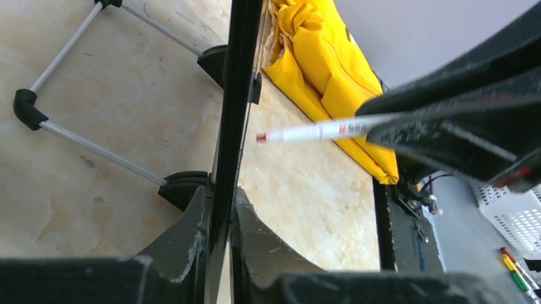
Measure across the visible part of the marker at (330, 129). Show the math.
True size ≈ 6.5 cm
Edges: (257, 139), (381, 123)
Apparent size = √((381 − 257)² + (139 − 123)²) = 125 px
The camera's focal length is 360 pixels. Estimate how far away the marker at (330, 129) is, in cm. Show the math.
Distance = focal length × true size / apparent size = 360 × 6.5 / 125 = 18.7 cm
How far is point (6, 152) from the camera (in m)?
0.188
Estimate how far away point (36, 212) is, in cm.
18.4
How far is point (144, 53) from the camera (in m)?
0.307
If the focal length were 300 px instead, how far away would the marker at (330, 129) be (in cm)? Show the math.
Distance = focal length × true size / apparent size = 300 × 6.5 / 125 = 15.6 cm
